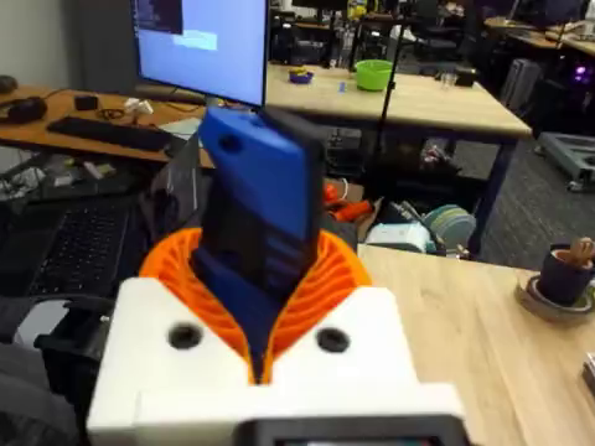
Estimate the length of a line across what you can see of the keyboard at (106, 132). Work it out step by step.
True span ≈ 50.0 cm
Opposite edges: (50, 124), (170, 143)
Apparent span = √((170 − 50)² + (143 − 124)²) = 121 px
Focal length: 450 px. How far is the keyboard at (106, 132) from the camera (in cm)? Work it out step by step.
Distance from the camera = focal length × true span ÷ apparent span = 450 × 50.0 ÷ 121 = 186.0 cm
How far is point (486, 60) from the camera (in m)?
5.85
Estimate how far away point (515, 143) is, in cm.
222.8
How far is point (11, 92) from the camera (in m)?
2.17
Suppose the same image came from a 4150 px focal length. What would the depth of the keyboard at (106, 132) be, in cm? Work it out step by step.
Distance from the camera = focal length × true span ÷ apparent span = 4150 × 50.0 ÷ 121 = 1714.9 cm
